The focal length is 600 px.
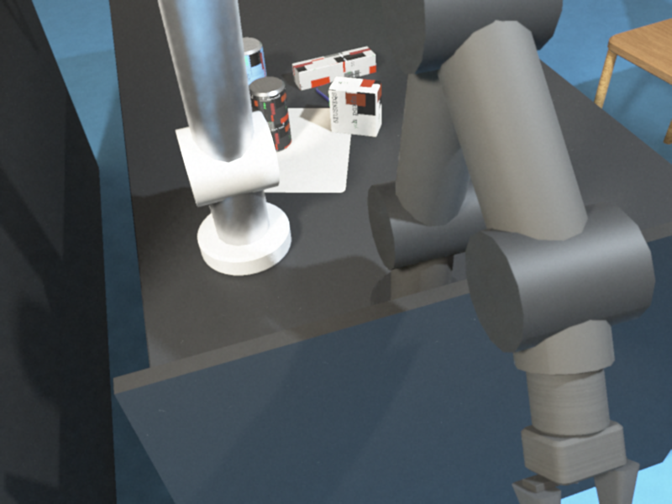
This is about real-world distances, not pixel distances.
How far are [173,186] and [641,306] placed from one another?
31.67 inches

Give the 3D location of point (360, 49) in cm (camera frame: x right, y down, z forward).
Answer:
(5.4, -43.8, 130.6)

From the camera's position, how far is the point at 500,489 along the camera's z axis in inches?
42.83

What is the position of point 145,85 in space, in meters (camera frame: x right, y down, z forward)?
(-0.418, -0.366, 1.327)

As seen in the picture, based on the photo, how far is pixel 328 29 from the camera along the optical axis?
1.479 m

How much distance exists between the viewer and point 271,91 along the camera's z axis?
1.033 metres

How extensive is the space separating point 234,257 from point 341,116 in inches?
15.52

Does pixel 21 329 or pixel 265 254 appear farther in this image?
pixel 21 329

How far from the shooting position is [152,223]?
989 mm

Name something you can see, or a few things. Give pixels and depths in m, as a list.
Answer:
- can (272, 108): 1.047 m
- box (355, 106): 1.099 m

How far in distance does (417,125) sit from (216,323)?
0.425m

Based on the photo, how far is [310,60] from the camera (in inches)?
50.37

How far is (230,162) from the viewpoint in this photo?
30.60 inches

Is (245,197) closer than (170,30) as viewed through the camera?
No

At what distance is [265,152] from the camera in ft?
2.581

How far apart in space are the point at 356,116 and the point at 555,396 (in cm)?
75.2

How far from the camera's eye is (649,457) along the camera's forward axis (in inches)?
48.26
